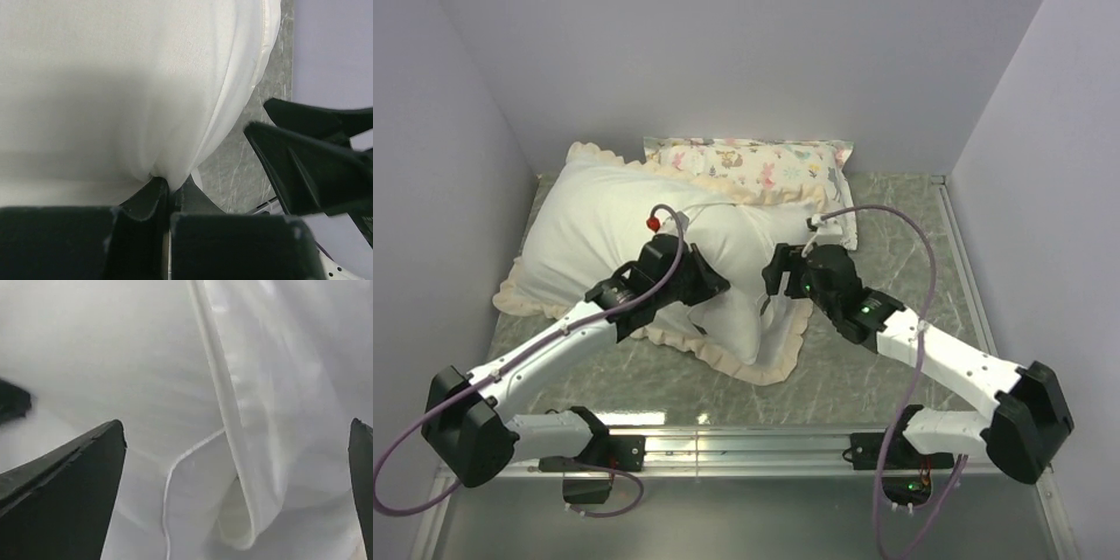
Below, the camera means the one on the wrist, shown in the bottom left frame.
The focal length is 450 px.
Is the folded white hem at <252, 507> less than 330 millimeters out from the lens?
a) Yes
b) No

a

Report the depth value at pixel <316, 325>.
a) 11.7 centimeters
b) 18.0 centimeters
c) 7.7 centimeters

b

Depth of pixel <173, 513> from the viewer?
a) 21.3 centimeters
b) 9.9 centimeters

a

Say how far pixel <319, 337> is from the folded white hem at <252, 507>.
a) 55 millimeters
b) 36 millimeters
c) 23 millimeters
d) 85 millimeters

d

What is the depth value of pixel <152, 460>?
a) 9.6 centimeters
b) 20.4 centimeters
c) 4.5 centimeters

b

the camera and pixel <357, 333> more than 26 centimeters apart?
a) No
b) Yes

a

